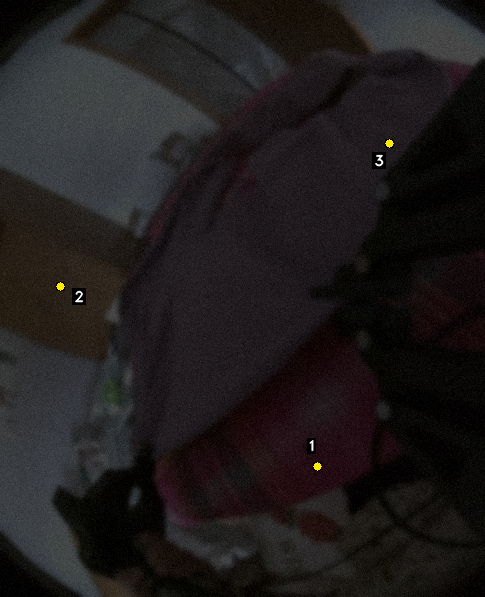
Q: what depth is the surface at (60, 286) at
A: Its depth is about 36.1 in.
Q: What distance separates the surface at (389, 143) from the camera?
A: 5.5 in from the camera.
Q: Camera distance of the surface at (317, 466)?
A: I'd say 4.6 in.
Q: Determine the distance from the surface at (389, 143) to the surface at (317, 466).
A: Approximately 10.1 in.
